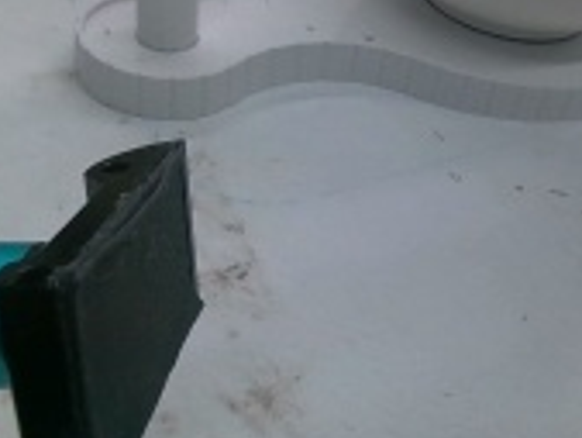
Measured in 3D, the distance from the spot at pixel 387,191 to the spot at pixel 211,84 is 7 centimeters.
The photo places the spot at pixel 556,143 at a depth of 26 centimeters.
In this photo, of the spot at pixel 156,253 and the spot at pixel 211,84, the one closer to the camera is the spot at pixel 156,253.
The z-distance from the camera to the spot at pixel 387,191 is 23 centimeters.
From the viewpoint of this photo, the spot at pixel 229,356 is 18 centimeters away.
From the lens, the spot at pixel 525,370 is about 19 centimeters away.
